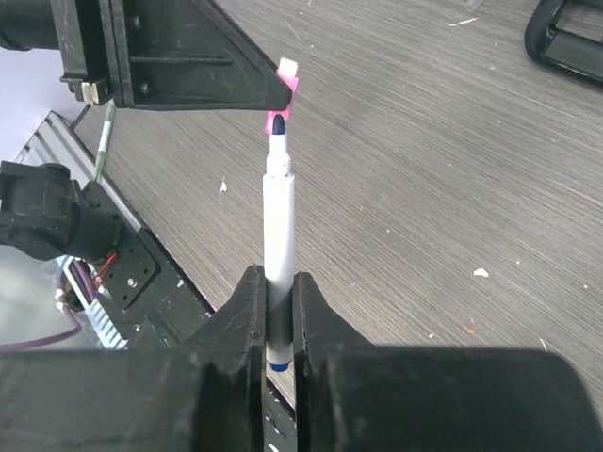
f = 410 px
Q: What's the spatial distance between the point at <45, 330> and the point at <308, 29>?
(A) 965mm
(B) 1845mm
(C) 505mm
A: C
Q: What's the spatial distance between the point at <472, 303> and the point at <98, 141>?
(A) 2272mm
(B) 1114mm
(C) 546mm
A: C
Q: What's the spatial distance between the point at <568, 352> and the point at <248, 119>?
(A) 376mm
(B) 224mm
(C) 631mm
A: A
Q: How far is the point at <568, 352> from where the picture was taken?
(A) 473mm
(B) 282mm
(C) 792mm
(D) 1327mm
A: B
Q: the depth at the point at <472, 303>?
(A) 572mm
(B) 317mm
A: B
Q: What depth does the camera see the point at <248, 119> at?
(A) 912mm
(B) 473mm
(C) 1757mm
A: B
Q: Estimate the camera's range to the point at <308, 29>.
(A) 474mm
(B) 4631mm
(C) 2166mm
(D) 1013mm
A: A
